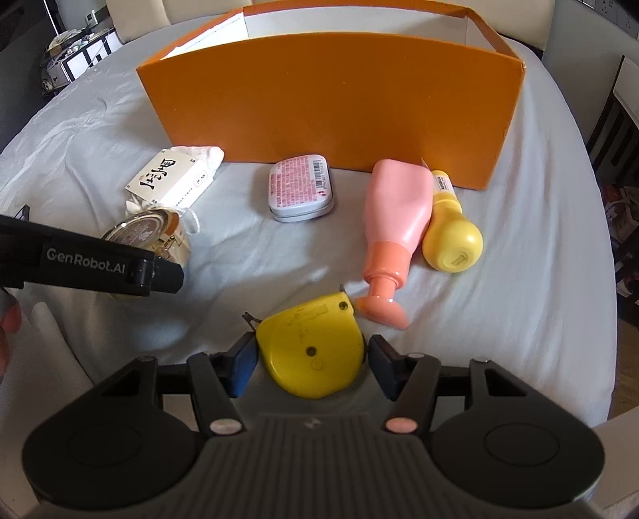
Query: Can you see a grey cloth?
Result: Yes.
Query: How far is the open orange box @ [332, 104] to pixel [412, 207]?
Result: 3.6 inches.
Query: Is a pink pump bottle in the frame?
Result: Yes.
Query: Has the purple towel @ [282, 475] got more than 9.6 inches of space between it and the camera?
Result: Not found.
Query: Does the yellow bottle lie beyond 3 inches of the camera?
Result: Yes.
